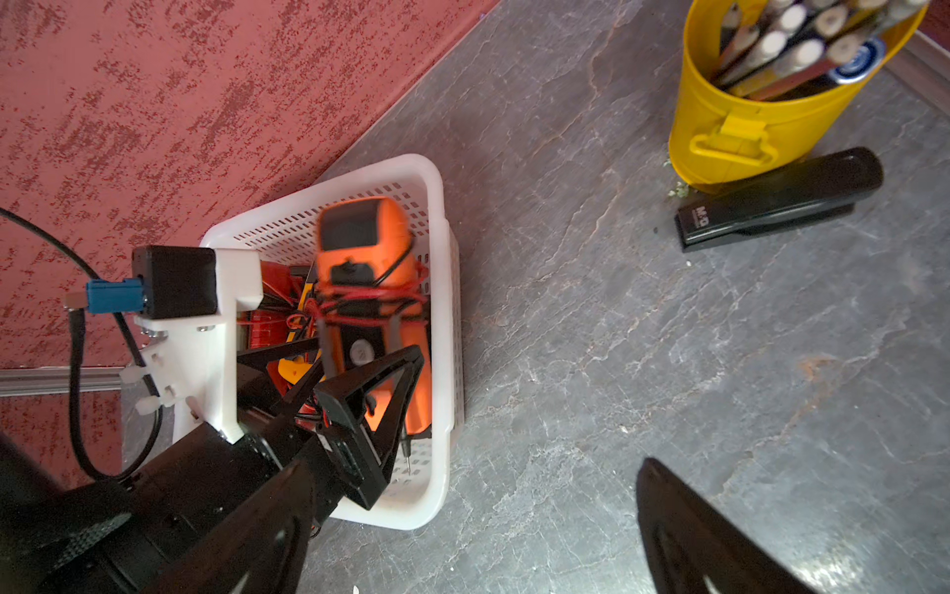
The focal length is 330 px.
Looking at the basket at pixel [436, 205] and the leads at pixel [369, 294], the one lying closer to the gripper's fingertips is the leads.
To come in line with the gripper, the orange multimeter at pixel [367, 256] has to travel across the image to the right.
